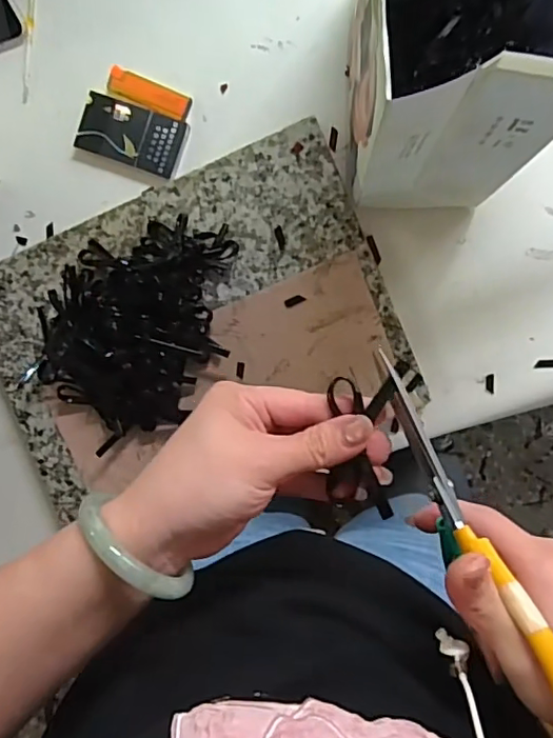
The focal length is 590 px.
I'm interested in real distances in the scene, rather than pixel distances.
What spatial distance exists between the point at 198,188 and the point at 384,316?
20.7 cm

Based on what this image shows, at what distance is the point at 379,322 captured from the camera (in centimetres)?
52.9

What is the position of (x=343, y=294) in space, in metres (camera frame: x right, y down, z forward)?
(0.061, -0.068, 0.531)

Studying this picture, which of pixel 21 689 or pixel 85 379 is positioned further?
pixel 85 379

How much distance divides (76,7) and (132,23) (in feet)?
0.188

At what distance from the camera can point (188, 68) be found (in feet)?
1.778

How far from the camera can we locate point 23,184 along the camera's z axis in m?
0.578

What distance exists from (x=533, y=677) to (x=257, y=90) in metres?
0.507

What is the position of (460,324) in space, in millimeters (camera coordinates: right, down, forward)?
(172, -42, 547)

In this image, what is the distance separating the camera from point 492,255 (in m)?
0.534

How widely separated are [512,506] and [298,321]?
0.917 metres

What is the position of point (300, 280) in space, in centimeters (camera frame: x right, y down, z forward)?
(2.2, -8.1, 53.4)

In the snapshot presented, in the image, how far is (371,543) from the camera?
0.522 meters

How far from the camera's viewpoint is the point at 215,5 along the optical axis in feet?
1.761

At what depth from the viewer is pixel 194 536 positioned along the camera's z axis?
0.284 m

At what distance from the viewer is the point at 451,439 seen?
1236 millimetres

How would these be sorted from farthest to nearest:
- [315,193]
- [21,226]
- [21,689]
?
[21,226] → [315,193] → [21,689]

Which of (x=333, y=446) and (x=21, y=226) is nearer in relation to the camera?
(x=333, y=446)

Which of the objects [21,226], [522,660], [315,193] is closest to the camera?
[522,660]

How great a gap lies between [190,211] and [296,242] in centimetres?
10.3

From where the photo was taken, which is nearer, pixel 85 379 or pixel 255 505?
pixel 255 505

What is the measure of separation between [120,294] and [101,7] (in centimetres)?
27.8

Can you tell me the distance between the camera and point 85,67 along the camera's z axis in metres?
0.550
